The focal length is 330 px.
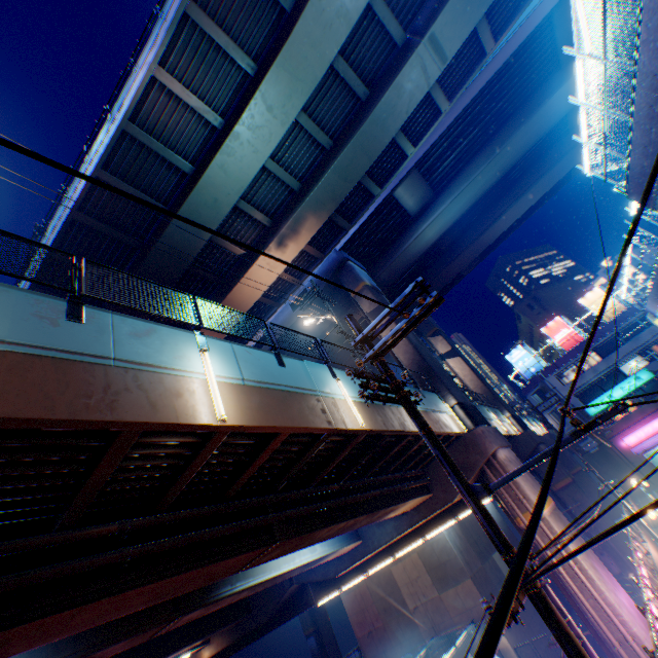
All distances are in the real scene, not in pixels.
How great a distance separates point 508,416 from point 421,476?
15111 millimetres

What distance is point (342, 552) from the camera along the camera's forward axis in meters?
20.5

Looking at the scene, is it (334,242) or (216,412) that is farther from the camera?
(334,242)

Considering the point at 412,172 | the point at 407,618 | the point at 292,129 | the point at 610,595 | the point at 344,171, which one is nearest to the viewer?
the point at 610,595

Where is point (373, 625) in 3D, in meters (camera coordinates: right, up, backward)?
(3.77, -25.03, -27.77)

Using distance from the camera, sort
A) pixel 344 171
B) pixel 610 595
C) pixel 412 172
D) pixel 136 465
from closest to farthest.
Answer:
pixel 136 465 < pixel 610 595 < pixel 344 171 < pixel 412 172

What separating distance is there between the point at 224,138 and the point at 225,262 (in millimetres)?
7954

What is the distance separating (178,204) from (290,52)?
8.65m

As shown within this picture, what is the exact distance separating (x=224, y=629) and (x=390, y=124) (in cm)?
3606

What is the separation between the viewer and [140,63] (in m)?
14.8

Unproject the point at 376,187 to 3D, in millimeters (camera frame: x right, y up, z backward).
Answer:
(3285, 9715, -22609)

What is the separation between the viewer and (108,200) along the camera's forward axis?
1666 cm

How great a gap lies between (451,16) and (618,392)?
139 ft

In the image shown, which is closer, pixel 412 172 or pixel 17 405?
pixel 17 405

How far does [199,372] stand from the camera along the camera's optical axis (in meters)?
7.07

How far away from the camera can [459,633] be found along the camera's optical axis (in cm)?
2178

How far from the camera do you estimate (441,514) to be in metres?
18.5

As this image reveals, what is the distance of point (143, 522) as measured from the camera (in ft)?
23.6

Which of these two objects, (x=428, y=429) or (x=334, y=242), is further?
(x=334, y=242)

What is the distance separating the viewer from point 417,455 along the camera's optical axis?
53.2 feet

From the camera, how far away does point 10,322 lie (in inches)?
197

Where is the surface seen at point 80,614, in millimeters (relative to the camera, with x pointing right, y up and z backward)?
(-4773, -5484, -6324)

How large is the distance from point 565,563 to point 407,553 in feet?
53.1
